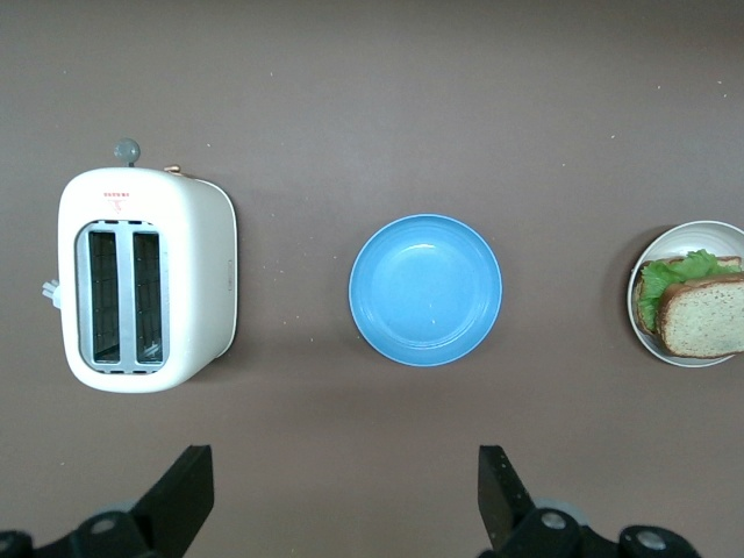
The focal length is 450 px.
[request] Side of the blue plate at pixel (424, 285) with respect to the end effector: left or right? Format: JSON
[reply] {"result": "right"}
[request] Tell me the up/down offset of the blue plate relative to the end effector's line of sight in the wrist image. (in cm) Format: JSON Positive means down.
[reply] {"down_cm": -2.2}
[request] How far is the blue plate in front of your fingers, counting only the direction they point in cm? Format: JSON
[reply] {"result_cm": 43.9}
